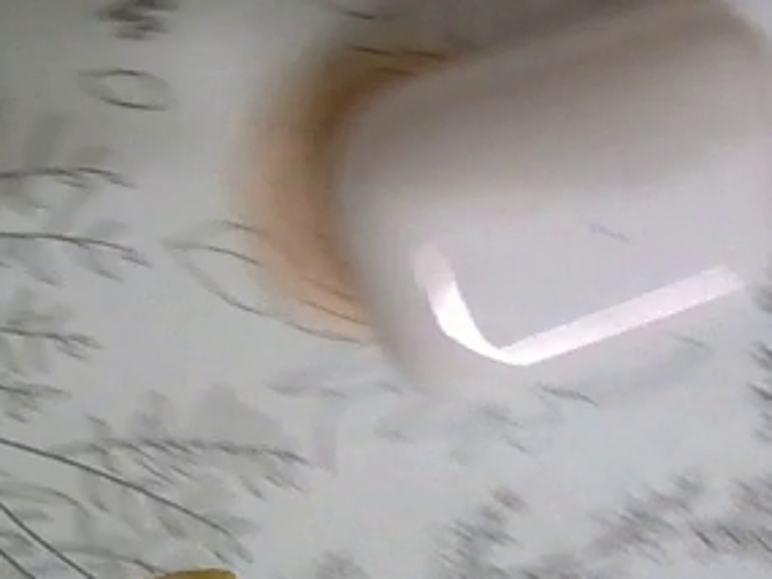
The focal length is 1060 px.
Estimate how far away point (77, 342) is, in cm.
13.5
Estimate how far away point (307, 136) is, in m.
0.136
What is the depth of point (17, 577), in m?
0.143
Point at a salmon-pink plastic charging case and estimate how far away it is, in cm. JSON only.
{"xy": [553, 201], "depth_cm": 12.7}
